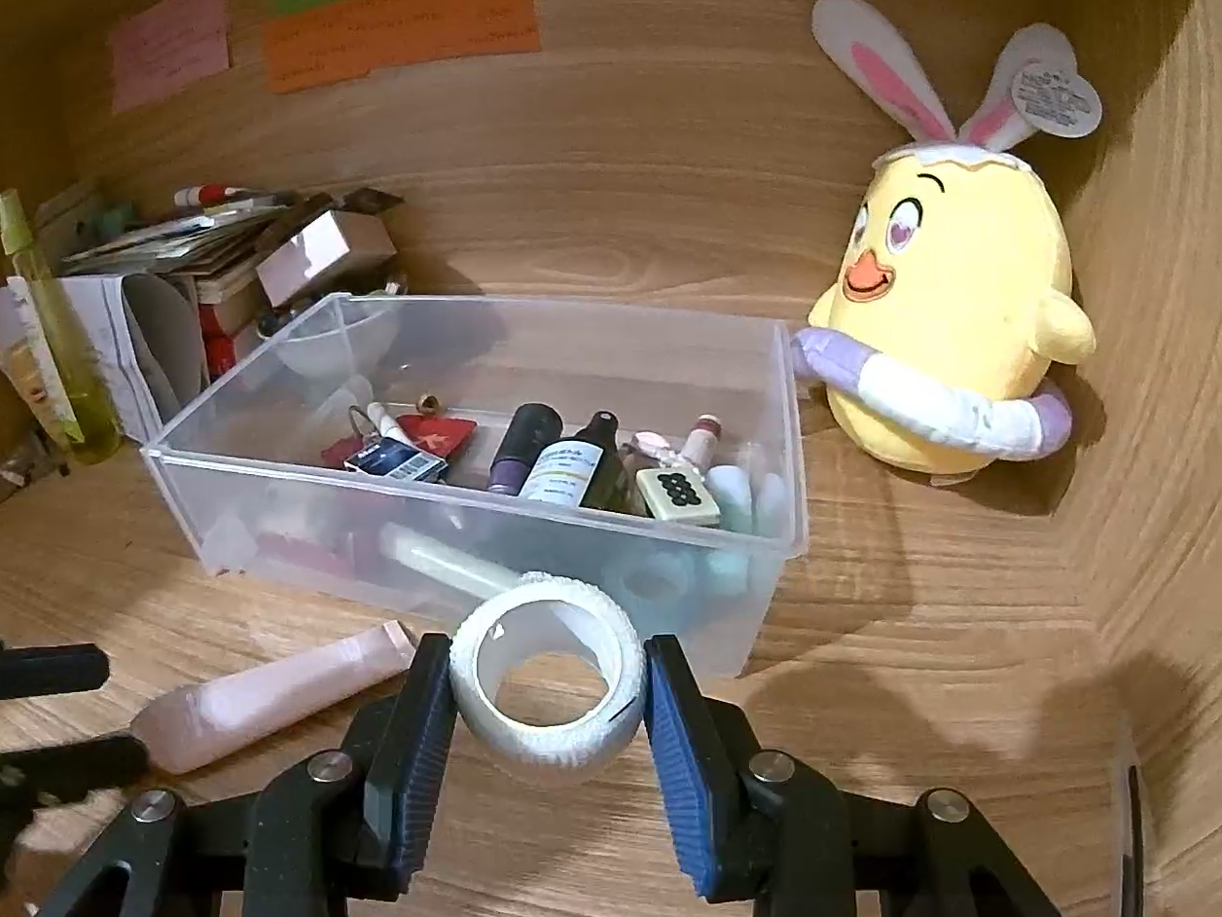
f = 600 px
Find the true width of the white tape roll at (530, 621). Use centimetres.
3.7
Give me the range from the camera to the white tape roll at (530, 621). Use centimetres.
12.2
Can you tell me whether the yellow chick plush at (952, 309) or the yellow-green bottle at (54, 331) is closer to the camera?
yellow chick plush
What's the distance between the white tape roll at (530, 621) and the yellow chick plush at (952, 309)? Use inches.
8.9
